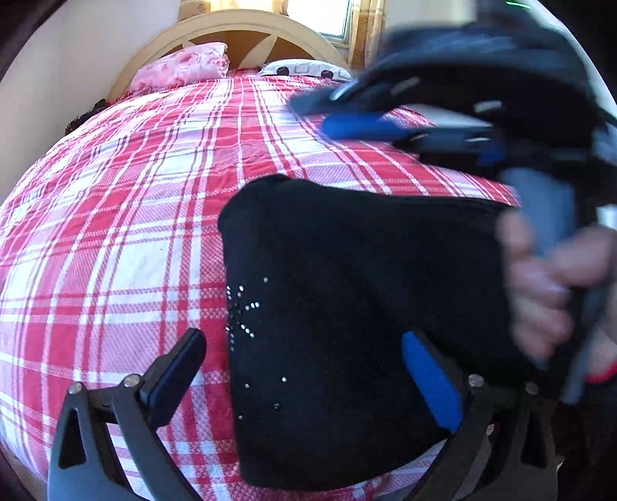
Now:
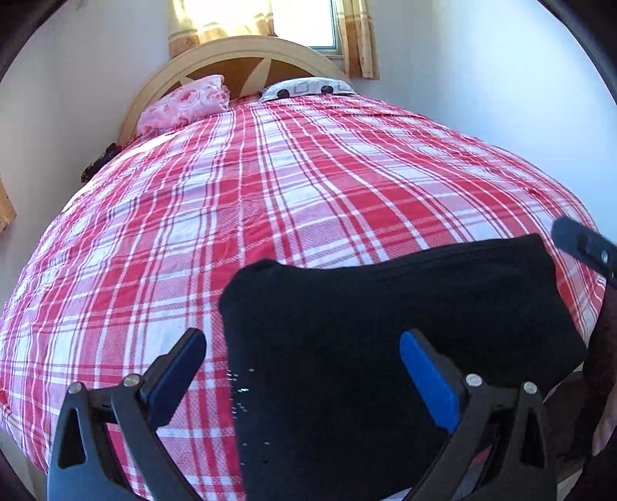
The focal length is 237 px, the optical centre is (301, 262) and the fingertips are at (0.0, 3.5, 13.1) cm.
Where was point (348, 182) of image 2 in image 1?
[353, 142]
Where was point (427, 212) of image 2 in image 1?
[431, 177]
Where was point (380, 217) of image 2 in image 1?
[388, 171]
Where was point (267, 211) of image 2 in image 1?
[269, 153]
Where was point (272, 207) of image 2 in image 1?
[275, 151]
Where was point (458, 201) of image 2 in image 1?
[456, 174]
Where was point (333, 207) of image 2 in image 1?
[341, 156]
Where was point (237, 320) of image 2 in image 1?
[242, 229]
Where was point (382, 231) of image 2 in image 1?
[391, 181]
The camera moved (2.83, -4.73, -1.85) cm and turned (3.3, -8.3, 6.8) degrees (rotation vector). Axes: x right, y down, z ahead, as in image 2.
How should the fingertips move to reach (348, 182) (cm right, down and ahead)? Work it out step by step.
Same point in image 1: (353, 142)
Lens distortion: too large to triangulate
Depth ≈ 30.2 cm
Right of the camera ≈ 6.3 cm
Down from the camera ≈ -10.9 cm
Offset = (right, down, depth) - fingertips = (6.3, -10.9, 30.2) - (0.0, 3.5, 13.1) = (6.3, -14.4, 17.1) cm
Between the fingers? no
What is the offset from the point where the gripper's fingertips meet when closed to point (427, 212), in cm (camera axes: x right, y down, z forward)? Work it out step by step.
Same point in image 1: (431, 177)
Lens distortion: too large to triangulate
Depth ≈ 22.2 cm
Right of the camera ≈ 13.3 cm
Down from the camera ≈ -5.3 cm
Offset = (right, down, depth) - fingertips = (13.3, -5.3, 22.2) - (0.0, 3.5, 13.1) = (13.3, -8.8, 9.1) cm
Between the fingers? no
